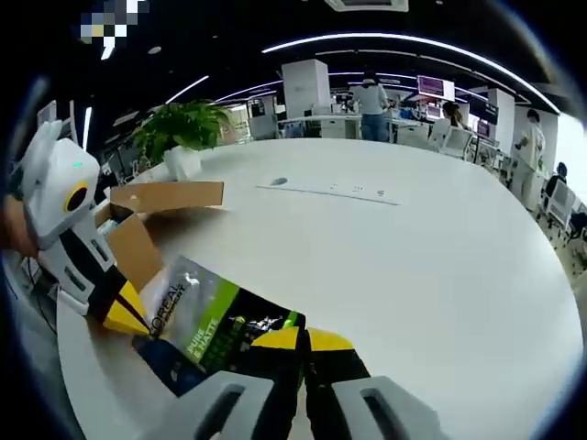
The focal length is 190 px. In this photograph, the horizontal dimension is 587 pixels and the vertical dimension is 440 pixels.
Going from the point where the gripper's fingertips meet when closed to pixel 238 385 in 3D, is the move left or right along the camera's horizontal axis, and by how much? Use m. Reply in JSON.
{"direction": "left", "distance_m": 0.034}

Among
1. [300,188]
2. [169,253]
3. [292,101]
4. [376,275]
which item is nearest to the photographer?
[376,275]

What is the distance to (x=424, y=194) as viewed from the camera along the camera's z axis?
31.6 cm

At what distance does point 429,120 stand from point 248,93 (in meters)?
5.335

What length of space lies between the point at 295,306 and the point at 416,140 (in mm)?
2968

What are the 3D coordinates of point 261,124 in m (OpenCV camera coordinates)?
(-0.757, -2.139, 3.125)

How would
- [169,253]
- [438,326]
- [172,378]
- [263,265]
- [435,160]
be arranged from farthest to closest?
1. [435,160]
2. [169,253]
3. [263,265]
4. [438,326]
5. [172,378]

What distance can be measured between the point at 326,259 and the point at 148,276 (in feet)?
0.779

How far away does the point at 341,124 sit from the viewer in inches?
100.38

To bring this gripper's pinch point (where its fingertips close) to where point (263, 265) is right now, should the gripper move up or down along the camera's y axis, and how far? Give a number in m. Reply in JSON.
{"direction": "up", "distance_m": 0.024}

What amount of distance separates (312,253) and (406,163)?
0.457 meters

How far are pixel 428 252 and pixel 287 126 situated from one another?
13.343 feet

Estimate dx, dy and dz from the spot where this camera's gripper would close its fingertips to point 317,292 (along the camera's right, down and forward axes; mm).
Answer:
(3, -4, 49)

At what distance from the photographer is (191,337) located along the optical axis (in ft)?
0.408

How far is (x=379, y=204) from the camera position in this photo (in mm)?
297

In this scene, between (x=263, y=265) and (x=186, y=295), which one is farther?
(x=263, y=265)

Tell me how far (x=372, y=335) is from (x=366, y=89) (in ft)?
8.873

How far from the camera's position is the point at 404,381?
3.84 inches

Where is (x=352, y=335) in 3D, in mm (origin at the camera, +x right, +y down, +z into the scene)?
(41, 78, 138)

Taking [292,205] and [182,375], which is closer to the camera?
[182,375]

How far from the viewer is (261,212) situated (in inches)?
12.20

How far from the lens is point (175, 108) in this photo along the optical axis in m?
0.432

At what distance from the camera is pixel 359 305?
0.160 metres

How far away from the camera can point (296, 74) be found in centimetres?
376.8

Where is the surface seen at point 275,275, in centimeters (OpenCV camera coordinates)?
(-2.8, 3.9, 20.0)

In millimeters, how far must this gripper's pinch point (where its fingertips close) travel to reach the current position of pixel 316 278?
66

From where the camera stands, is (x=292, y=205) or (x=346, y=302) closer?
(x=346, y=302)
